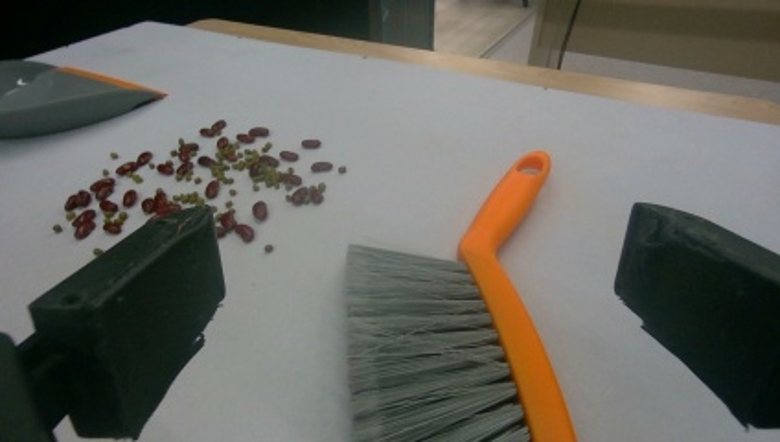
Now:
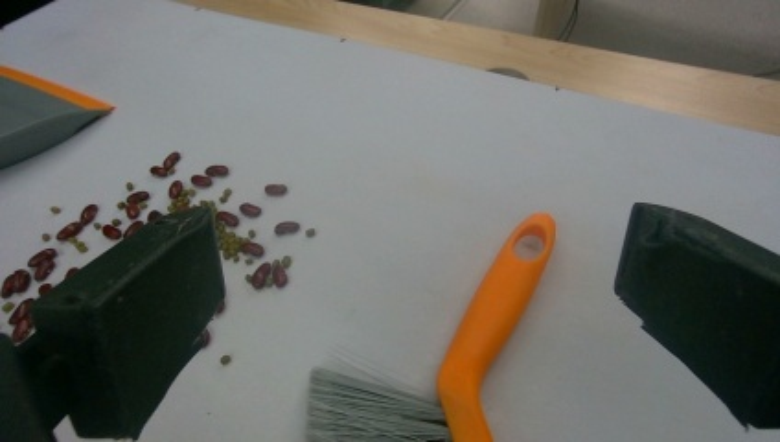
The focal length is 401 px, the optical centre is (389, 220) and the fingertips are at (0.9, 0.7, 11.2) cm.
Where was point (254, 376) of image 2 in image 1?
[295, 259]
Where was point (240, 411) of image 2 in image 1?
[282, 282]
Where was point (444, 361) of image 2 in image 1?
[464, 239]
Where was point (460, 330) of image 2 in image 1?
[476, 219]
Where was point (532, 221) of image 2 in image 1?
[532, 154]
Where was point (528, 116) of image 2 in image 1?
[522, 103]
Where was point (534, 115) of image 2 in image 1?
[527, 102]
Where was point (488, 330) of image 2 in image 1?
[500, 216]
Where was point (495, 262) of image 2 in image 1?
[503, 178]
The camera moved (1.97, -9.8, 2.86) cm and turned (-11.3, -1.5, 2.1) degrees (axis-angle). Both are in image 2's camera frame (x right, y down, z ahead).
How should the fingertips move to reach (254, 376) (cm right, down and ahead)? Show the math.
Match in image 1: (295, 259)
Lens distortion: small
With the camera's turn undone = (295, 259) rotated by (11.3, 1.5, -2.1) degrees = (306, 183)
Parallax in y = 183 - 376 = -193 px
Pixels from centre = 183 - 220 = -37 px
Depth = (focal length × move down - pixels from centre × move ahead) / parallax = (401 × (-9.8) - (-37) × 2.86) / (-193) = (-3929.8 - (-105.82)) / (-193) = -3823.98 / (-193) = 19.8 cm
Right of the camera = (x - centre x) × depth / focal length = (254 - 389) × 19.8 / 401 = -6.7 cm
Down from the camera = (y - centre y) × depth / focal length = (376 - 220) × 19.8 / 401 = 7.7 cm
From the fingertips = (right, down, depth) - fingertips = (-6.7, 7.7, 19.8) - (0.9, 0.7, 11.2) = (-7.6, 7.0, 8.6) cm
Would the fingertips close on that exact spot? no
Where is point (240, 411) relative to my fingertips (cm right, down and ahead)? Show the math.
Match in image 1: (282, 282)
Lens distortion: small
With the camera's turn undone = (282, 282) rotated by (11.3, 1.5, -2.1) degrees = (295, 206)
Parallax in y = 206 - 411 = -205 px
Pixels from centre = 206 - 220 = -14 px
Depth = (focal length × move down - pixels from centre × move ahead) / parallax = (401 × (-9.8) - (-14) × 2.86) / (-205) = (-3929.8 - (-40.04)) / (-205) = -3889.76 / (-205) = 19.0 cm
Right of the camera = (x - centre x) × depth / focal length = (240 - 389) × 19.0 / 401 = -7.1 cm
Down from the camera = (y - centre y) × depth / focal length = (411 - 220) × 19.0 / 401 = 9.0 cm
From the fingertips = (right, down, depth) - fingertips = (-7.1, 9.0, 19.0) - (0.9, 0.7, 11.2) = (-8.0, 8.3, 7.8) cm
Would the fingertips close on that exact spot? no
